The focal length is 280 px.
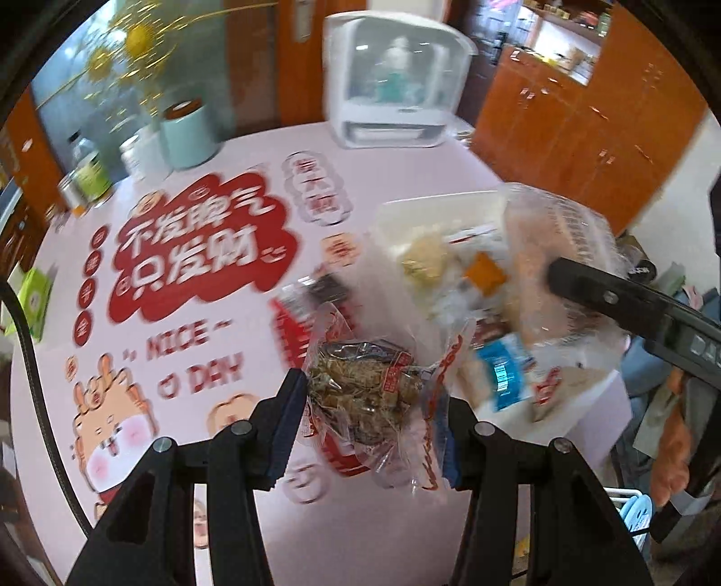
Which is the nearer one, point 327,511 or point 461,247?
point 327,511

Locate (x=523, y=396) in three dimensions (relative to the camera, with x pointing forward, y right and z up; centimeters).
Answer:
(25.8, 18.4, -10.1)

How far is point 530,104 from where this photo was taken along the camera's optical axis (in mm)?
1189

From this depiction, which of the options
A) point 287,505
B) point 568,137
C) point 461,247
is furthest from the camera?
point 568,137

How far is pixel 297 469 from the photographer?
0.784ft

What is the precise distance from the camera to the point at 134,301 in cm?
30.0

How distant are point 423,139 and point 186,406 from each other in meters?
0.643

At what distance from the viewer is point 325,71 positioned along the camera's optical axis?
1.419 feet

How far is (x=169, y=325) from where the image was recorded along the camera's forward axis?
0.962 ft

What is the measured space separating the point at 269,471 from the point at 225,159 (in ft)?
1.900

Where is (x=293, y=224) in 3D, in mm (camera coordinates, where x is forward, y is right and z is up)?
(387, -95, 119)

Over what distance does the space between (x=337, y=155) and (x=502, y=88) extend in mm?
1830

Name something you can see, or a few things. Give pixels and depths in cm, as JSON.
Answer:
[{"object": "teal canister", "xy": [184, 131], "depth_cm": 36.9}, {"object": "white bin", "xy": [405, 211], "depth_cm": 32.3}, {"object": "white appliance", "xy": [397, 90], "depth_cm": 41.7}, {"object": "red snack packet", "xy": [293, 325], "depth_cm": 31.3}]

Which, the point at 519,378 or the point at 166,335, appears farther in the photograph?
the point at 166,335

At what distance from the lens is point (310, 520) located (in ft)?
0.701

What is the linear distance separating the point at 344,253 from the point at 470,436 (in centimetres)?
31.9

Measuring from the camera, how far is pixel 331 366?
11.7cm

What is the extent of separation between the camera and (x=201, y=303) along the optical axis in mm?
313
